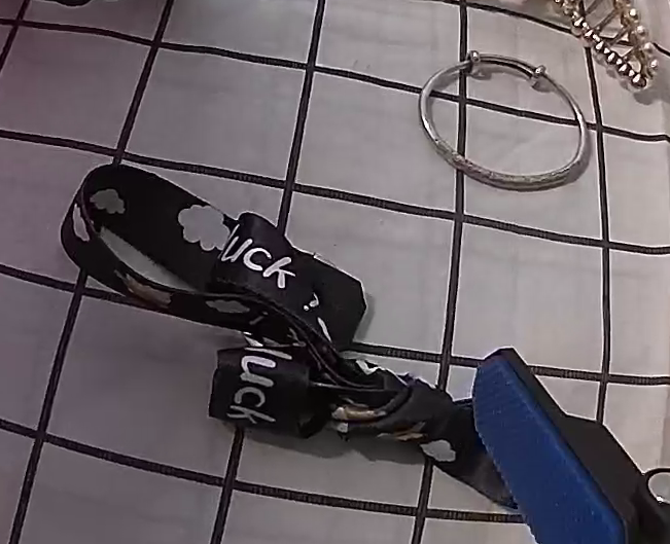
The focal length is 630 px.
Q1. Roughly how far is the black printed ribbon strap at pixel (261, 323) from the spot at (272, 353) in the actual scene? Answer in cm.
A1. 1.2 cm.

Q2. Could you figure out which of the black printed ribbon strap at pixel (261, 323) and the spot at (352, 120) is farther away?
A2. The spot at (352, 120).

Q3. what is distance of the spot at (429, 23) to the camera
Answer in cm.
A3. 19.0 cm.

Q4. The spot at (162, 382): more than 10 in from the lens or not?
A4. No.

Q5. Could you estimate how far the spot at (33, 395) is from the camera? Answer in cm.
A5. 14.1 cm.

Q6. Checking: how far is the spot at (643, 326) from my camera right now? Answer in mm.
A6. 169 mm.

